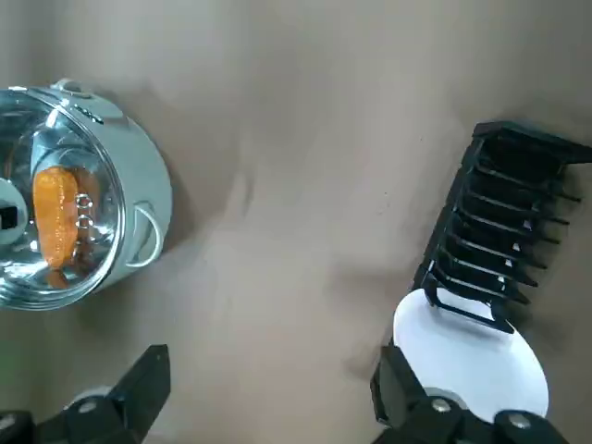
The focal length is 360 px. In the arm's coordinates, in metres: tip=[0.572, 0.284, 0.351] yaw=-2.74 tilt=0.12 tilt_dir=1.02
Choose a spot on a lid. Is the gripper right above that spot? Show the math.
Lid: at (60, 189)
Where the gripper would land: (315, 217)
Gap right in the image ~ -0.306 m
Gap up in the image ~ 0.046 m
Image right, in the arm's axes = (cos(yaw), sin(yaw)) = (cos(-2.74), sin(-2.74)) = (-0.920, -0.391)
Image up, in the arm's axes = (-sin(yaw), cos(yaw)) = (0.391, -0.920)
Move = gap right * image right + gap up * image up = -0.306 * (-0.920, -0.391) + 0.046 * (0.391, -0.920) = (0.300, 0.077) m
New position = tip + move = (0.572, 0.284) + (0.300, 0.077) = (0.872, 0.361) m
Distance to move = sqrt(0.300**2 + 0.077**2) = 0.310 m
Lined up (within 0.02 m)? 0.310 >= 0.02, so no
